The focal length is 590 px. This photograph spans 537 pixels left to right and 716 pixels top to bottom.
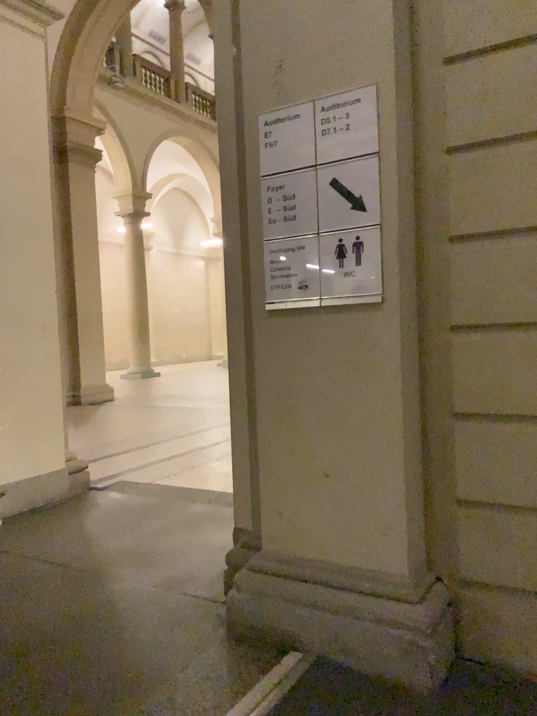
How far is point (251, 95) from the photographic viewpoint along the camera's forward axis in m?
2.18

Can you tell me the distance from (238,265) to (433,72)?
1025 mm

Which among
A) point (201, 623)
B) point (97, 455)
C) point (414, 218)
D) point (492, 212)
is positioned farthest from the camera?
point (97, 455)

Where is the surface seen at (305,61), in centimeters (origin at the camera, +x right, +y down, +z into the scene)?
(12, -96, 197)

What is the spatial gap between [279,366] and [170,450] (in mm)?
3143

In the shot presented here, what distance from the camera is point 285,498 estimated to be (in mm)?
2090

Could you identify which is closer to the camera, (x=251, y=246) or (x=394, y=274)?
(x=394, y=274)

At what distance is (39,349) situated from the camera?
3785 millimetres

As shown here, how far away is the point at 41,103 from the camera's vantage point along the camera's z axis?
387 centimetres

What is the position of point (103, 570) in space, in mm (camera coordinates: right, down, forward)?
(-749, 1008, 2717)

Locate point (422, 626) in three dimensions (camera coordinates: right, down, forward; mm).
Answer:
(467, 832, 1789)

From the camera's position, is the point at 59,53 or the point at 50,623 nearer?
the point at 50,623

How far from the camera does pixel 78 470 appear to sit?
13.0 feet

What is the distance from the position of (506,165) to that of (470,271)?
333 mm

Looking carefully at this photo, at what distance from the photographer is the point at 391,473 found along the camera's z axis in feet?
6.20

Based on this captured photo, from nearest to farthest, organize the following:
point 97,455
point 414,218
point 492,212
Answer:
point 492,212
point 414,218
point 97,455

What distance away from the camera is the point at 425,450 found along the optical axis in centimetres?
200

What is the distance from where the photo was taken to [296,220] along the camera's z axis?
2008 millimetres

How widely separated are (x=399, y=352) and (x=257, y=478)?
28.1 inches

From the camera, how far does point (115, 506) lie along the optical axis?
3.70m

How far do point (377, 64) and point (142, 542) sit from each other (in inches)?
95.9

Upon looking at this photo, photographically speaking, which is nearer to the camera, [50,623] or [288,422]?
[288,422]

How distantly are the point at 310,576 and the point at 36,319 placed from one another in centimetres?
258
